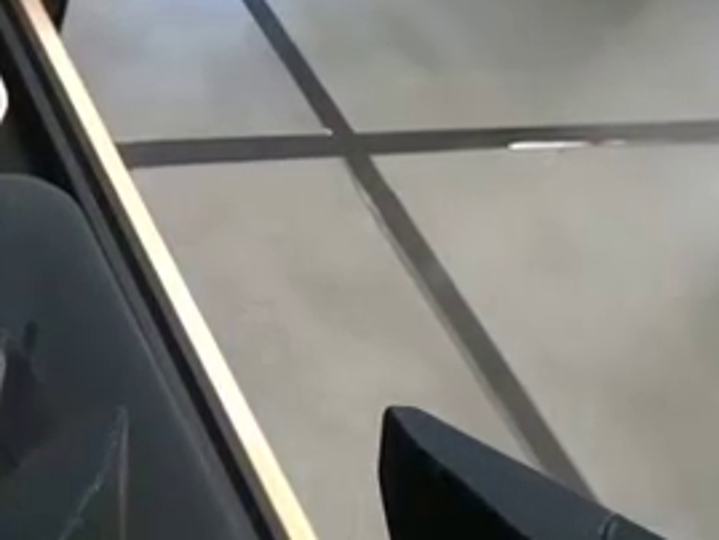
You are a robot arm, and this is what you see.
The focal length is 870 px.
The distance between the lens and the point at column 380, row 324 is 1641 millimetres.
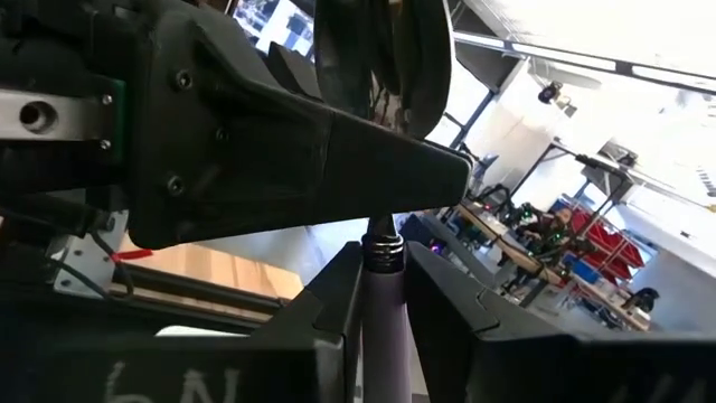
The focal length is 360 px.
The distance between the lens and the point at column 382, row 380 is 93 millimetres.
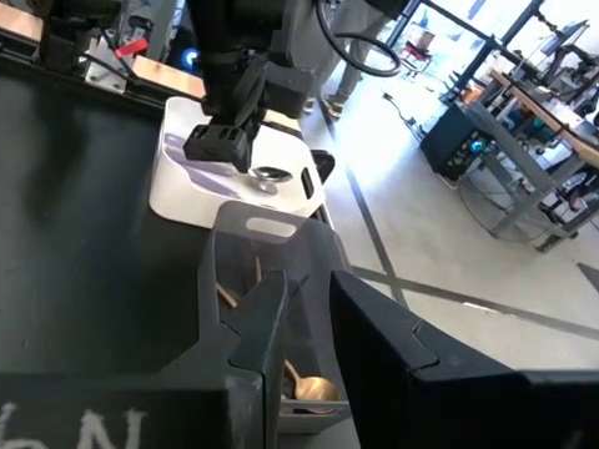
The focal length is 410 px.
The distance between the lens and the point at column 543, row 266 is 3078 millimetres.
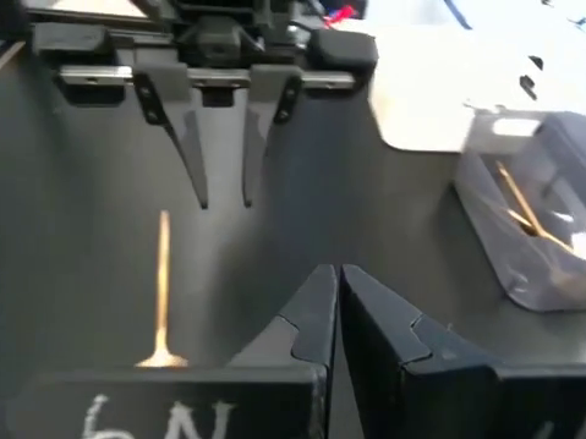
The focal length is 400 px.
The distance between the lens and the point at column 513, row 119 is 409 millimetres.
